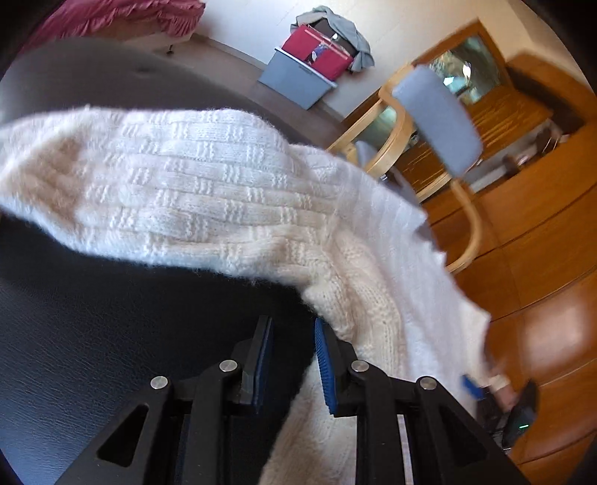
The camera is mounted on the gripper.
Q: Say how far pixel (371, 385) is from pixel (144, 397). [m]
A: About 0.08 m
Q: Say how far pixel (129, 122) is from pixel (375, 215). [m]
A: About 0.27 m
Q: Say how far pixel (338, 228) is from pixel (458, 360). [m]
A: About 0.28 m
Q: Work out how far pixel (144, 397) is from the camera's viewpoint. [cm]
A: About 5 cm
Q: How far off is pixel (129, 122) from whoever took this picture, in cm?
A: About 13 cm
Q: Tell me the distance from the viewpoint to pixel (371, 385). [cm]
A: About 7 cm
